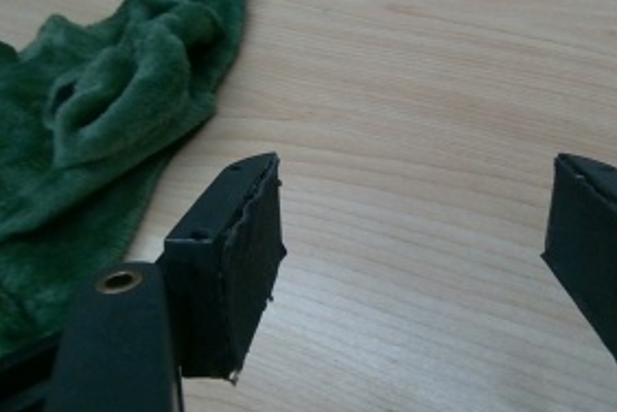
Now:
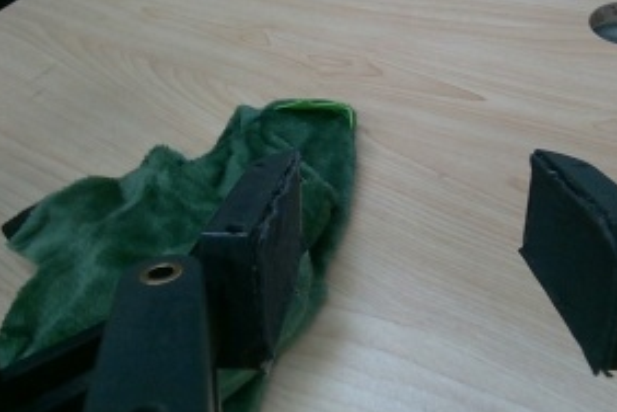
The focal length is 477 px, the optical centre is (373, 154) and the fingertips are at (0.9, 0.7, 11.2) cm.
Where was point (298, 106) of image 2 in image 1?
out of view
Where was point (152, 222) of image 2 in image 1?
[47, 71]
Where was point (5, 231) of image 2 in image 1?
out of view
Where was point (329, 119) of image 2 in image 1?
out of view
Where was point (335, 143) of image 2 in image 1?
out of view
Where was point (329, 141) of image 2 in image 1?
out of view
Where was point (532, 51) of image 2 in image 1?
out of view
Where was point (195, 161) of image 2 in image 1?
[92, 25]
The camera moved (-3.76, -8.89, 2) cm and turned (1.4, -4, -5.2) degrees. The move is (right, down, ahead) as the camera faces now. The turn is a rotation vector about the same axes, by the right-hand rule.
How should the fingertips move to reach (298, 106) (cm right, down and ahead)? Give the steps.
Same point in image 1: out of view, so can't triangulate
Depth: about 26.7 cm
Right of the camera = (x - centre x) * depth / focal length = (298 - 373) * 26.7 / 477 = -4.2 cm
Down from the camera = (y - centre y) * depth / focal length = (106 - 154) * 26.7 / 477 = -2.7 cm
Offset = (right, down, depth) - fingertips = (-4.2, -2.7, 26.7) - (0.9, 0.7, 11.2) = (-5.1, -3.4, 15.5) cm
Between the fingers? no
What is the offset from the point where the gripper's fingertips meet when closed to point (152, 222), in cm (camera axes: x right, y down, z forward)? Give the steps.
Same point in image 1: (47, 71)
Lens distortion: small
Corrected for the turn = (47, 71) rotated by (-1.4, 4, 5.2) degrees = (103, 60)
Shift in y = 60 - 222 = -162 px
Pixels from centre = 60 - 154 = -94 px
Depth = (focal length * move down - pixels from centre * move ahead) / shift = (477 * (-8.89) - (-94) * 2) / (-162) = (-4240.53 - (-188)) / (-162) = -4052.53 / (-162) = 25.0 cm
Right of the camera = (x - centre x) * depth / focal length = (152 - 373) * 25.0 / 477 = -11.6 cm
Down from the camera = (y - centre y) * depth / focal length = (222 - 154) * 25.0 / 477 = 3.6 cm
Offset = (right, down, depth) - fingertips = (-11.6, 3.6, 25.0) - (0.9, 0.7, 11.2) = (-12.5, 2.9, 13.8) cm
Between the fingers? no
